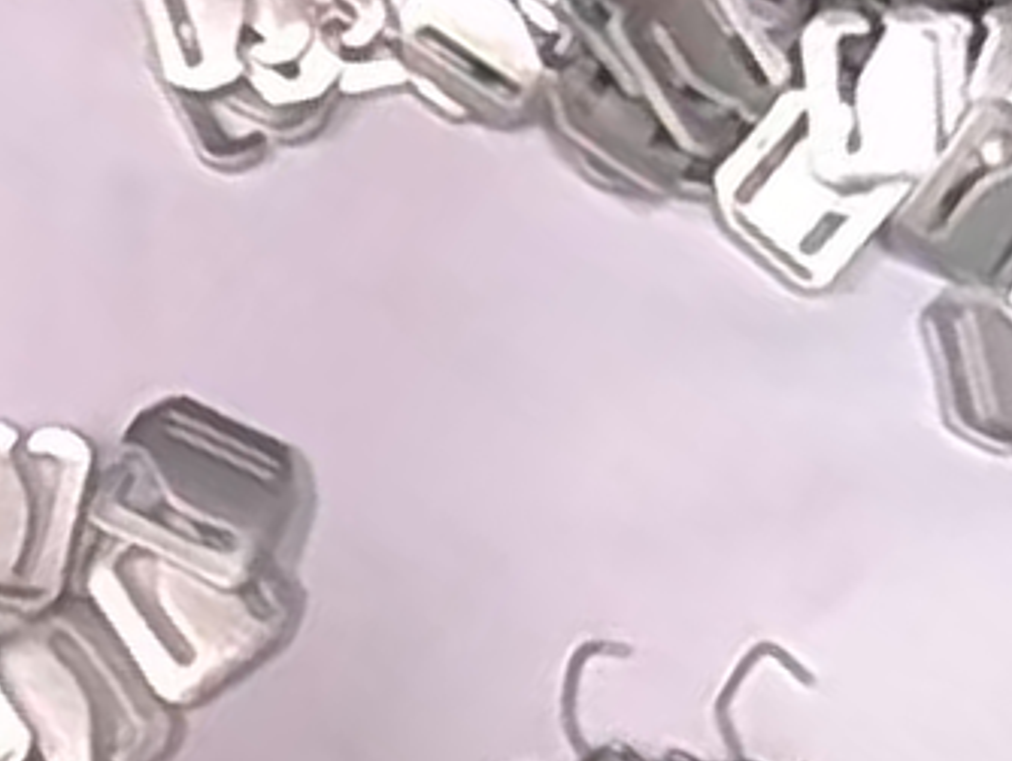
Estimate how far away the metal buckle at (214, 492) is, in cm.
46.5
